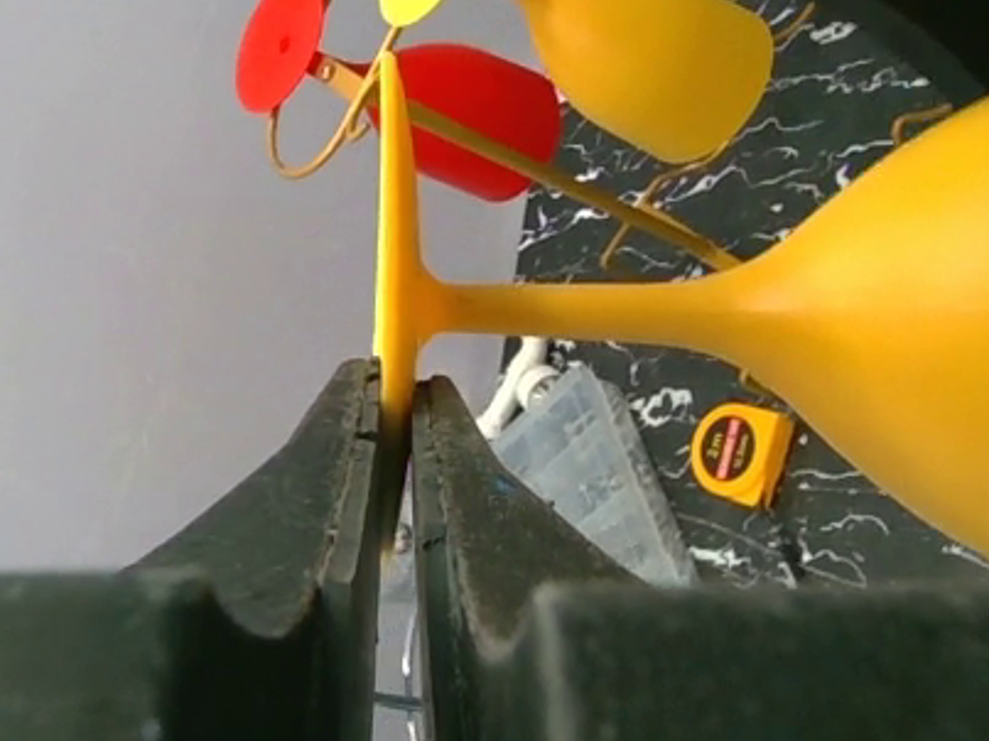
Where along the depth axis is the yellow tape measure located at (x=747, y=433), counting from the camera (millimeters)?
629 mm.
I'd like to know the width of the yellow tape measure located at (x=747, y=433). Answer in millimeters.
56 mm.
